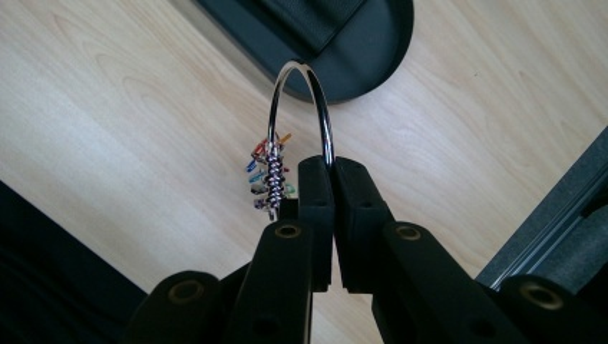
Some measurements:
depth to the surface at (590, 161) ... 1148 millimetres
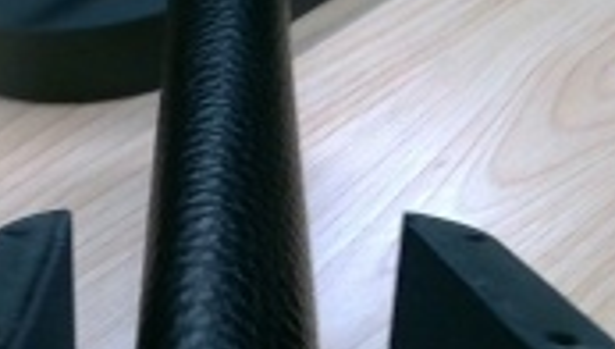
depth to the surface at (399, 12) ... 286 millimetres
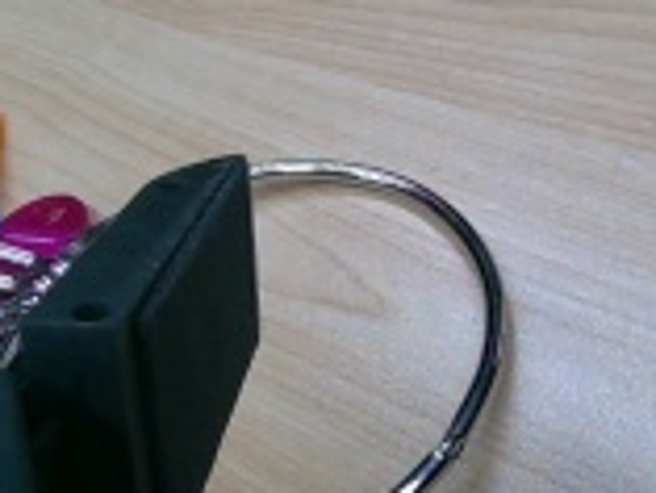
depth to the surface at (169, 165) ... 201 millimetres
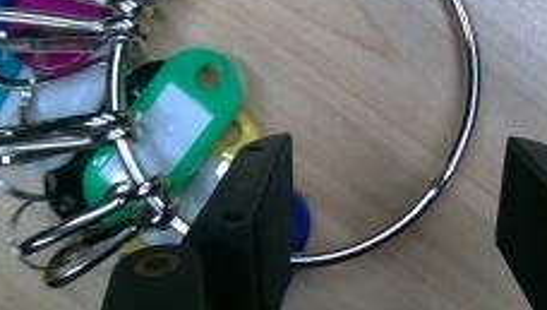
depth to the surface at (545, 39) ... 123 millimetres
